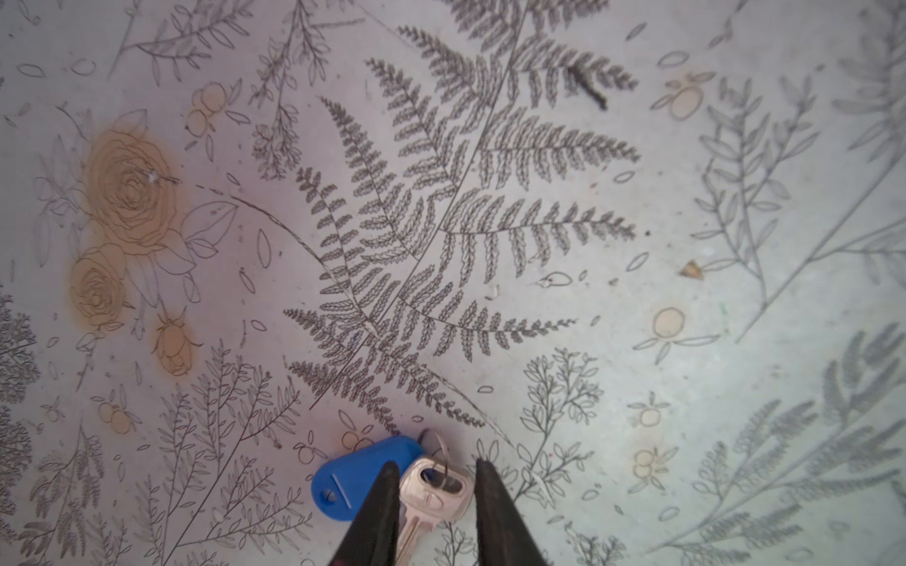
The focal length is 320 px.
Question: In image space from the wrist cam, does the gripper go up or down toward the blue tag at (x=353, y=481)? Answer in a sentence.
Answer: Pointing the TCP at the blue tag at (x=353, y=481) means moving it in the image down.

Question: After a 3.3 centimeters push forward along its pointing axis, is the end effector still shy of the blue tag at (x=353, y=481)?
Answer: no

Question: Determine the left-right offset of the blue tag at (x=353, y=481) from the fingertips. Answer in a sentence.
Answer: The lateral offset of the blue tag at (x=353, y=481) from the gripper fingertips is 3.0 centimeters to the left.

